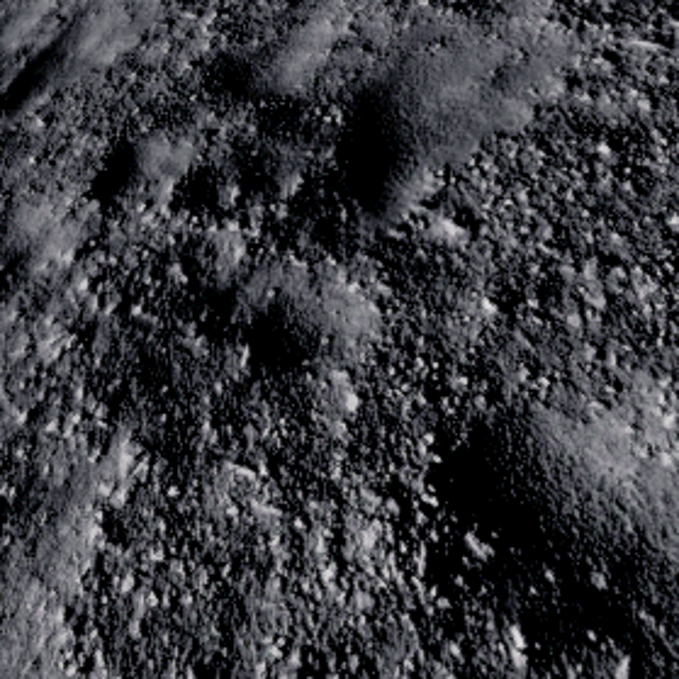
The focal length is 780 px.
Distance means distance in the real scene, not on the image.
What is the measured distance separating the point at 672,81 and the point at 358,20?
249 cm

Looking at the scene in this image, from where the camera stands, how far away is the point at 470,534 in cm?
285

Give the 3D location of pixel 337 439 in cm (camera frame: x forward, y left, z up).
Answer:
(331, 0, -39)

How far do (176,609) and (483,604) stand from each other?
3.85 ft

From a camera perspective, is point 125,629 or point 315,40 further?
point 315,40

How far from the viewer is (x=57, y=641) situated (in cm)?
323

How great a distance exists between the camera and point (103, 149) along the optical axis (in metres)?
5.66

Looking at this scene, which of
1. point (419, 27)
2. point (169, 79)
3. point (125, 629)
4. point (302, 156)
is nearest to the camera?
point (125, 629)

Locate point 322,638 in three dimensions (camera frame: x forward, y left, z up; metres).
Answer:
(2.83, 0.05, -1.00)

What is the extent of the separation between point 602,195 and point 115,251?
9.39 ft

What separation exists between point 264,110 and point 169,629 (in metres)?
3.38

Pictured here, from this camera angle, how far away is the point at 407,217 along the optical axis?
3.99 m

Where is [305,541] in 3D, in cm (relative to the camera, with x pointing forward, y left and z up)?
(308, 12, -74)

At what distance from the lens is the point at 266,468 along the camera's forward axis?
3355 millimetres

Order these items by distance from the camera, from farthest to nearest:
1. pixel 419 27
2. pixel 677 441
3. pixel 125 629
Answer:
1. pixel 419 27
2. pixel 125 629
3. pixel 677 441

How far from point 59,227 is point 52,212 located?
232 mm

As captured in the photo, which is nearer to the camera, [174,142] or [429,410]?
[429,410]

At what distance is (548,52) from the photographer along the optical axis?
14.5 ft

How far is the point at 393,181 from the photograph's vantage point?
13.8ft

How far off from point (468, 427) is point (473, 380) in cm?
21

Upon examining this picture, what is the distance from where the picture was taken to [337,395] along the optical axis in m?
3.45

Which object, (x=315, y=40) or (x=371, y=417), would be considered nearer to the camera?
(x=371, y=417)

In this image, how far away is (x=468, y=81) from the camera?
14.9 feet
